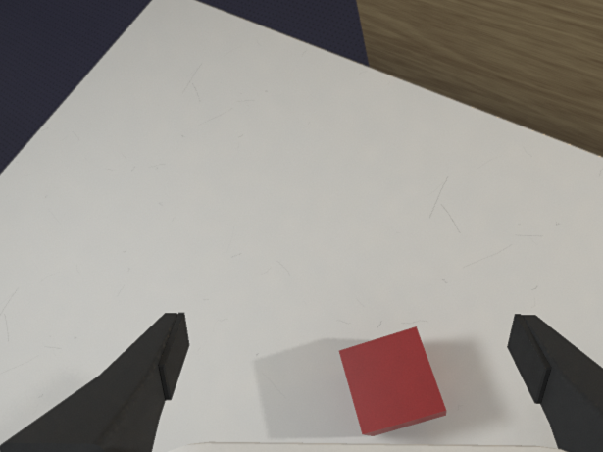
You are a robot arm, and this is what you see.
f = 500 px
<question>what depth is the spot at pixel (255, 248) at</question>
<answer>38.2 cm</answer>
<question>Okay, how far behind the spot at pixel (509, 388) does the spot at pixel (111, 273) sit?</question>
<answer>10.5 cm</answer>
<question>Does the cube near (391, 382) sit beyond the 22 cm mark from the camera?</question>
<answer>yep</answer>
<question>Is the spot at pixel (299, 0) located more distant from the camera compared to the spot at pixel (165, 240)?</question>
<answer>yep</answer>
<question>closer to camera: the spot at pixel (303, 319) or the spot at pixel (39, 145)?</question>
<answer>the spot at pixel (303, 319)</answer>
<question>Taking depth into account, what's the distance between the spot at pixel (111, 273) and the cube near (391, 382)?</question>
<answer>24.6 cm</answer>
